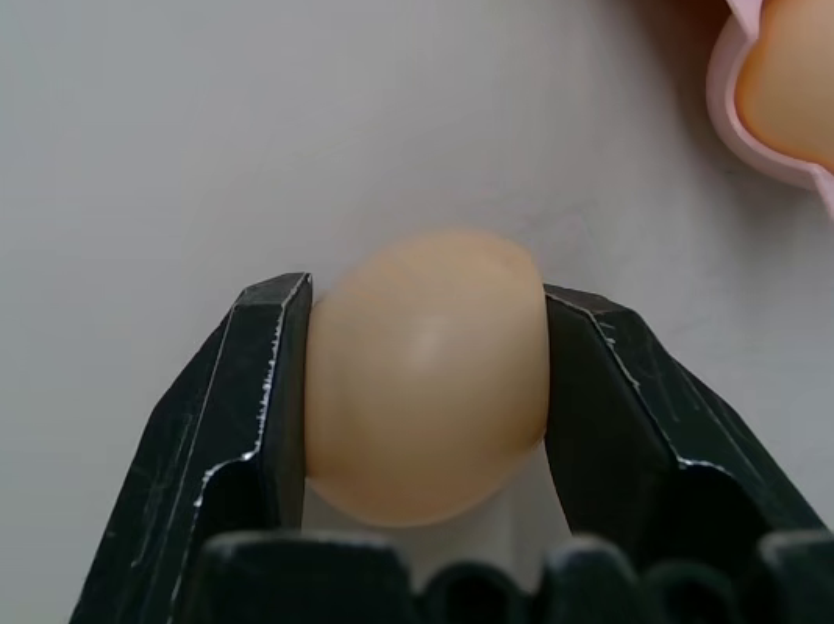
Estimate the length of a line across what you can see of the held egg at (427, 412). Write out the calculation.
Real span ≈ 4.1 cm
Edges: (427, 234), (427, 523)
Apparent span = 523 − 234 = 289 px
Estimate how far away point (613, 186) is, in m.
0.125
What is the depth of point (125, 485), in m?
0.058
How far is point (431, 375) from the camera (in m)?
0.077
